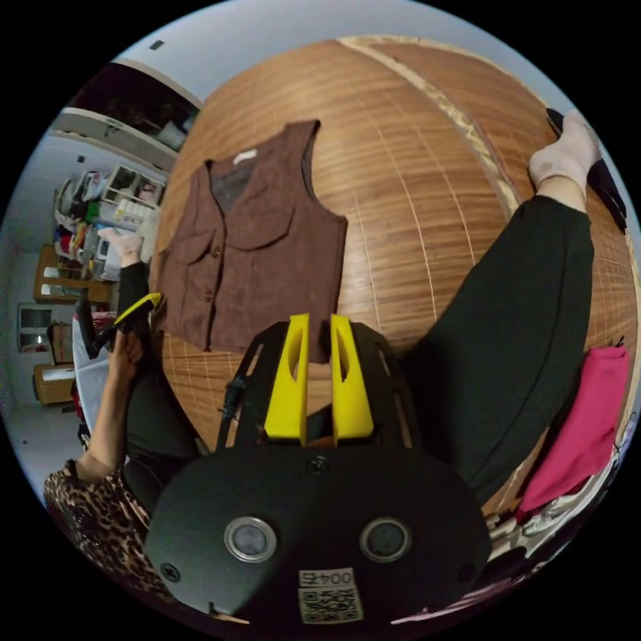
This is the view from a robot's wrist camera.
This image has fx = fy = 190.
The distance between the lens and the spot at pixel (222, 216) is 322 millimeters.
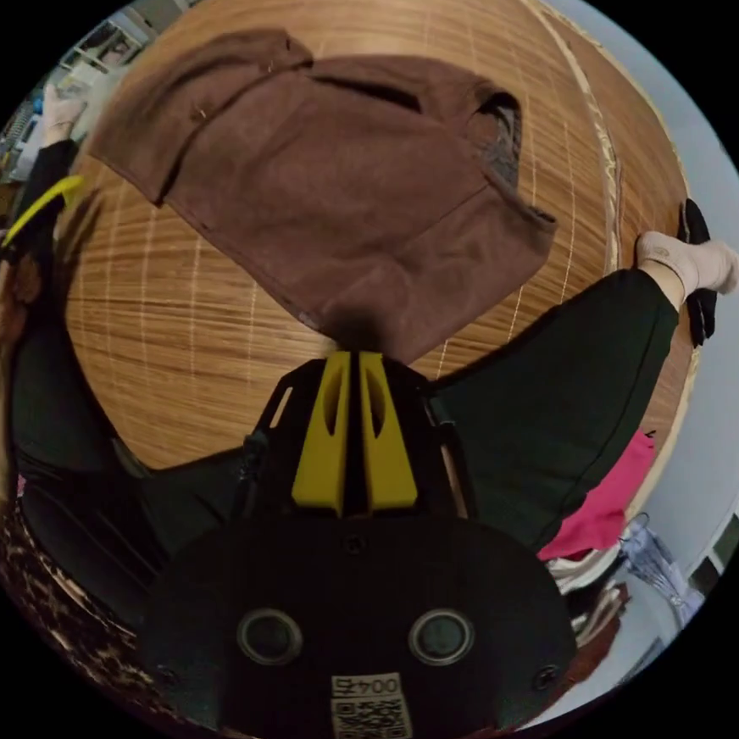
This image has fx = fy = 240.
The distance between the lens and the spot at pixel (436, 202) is 183 millimeters.
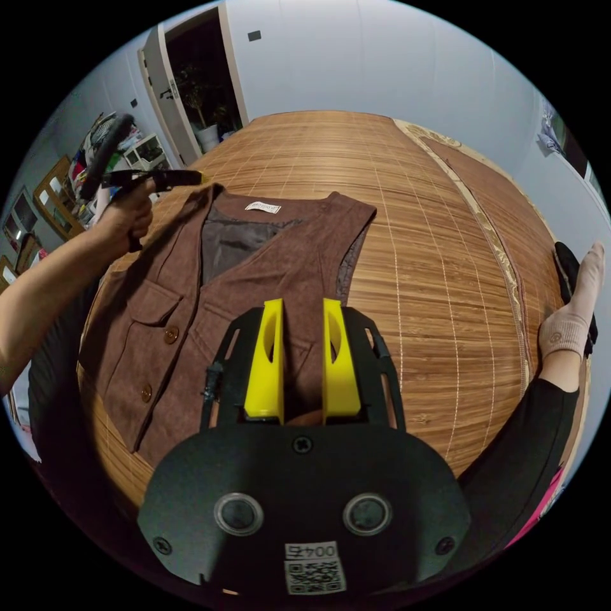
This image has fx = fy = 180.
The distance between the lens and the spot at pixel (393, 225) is 248 millimeters.
